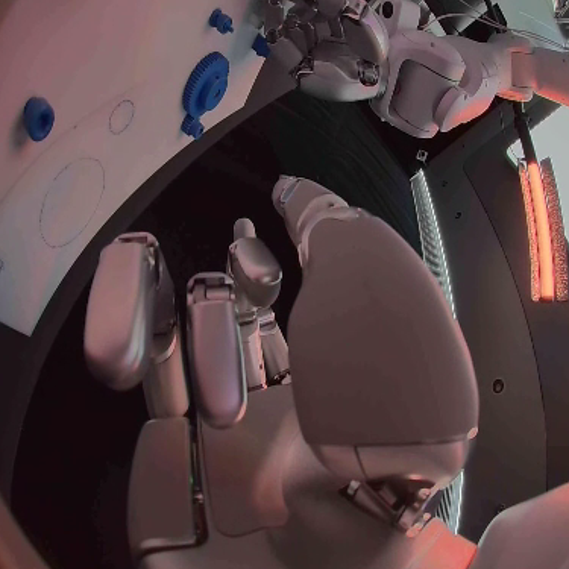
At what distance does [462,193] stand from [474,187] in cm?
14.3

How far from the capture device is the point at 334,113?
144.7 centimetres

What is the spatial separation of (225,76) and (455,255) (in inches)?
78.10

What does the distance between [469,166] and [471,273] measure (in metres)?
1.10

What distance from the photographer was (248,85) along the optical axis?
0.27 meters

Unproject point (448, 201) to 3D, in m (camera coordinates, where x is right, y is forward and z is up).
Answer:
(1.718, 1.640, 0.680)

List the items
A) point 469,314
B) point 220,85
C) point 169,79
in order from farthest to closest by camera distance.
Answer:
point 469,314 → point 220,85 → point 169,79

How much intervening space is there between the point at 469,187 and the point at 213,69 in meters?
2.37

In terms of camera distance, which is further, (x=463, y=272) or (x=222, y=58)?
(x=463, y=272)

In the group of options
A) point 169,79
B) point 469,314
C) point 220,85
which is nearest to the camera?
point 169,79

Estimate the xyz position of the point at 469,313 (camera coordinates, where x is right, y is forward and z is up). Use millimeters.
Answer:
(1362, 1128, -204)

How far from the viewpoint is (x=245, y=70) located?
0.742 ft

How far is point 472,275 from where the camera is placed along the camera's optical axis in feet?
3.91

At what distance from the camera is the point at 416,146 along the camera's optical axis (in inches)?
78.55

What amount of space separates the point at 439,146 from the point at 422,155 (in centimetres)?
26.3

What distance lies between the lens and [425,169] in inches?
82.72

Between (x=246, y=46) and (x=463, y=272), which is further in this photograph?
(x=463, y=272)

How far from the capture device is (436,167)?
1933 millimetres

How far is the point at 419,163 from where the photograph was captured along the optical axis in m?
2.08

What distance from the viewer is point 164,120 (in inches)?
6.18

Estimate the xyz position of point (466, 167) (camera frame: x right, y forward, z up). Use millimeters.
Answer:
(1959, 1502, 983)

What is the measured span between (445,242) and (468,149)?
42.42 inches

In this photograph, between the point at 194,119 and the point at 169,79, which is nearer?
the point at 169,79
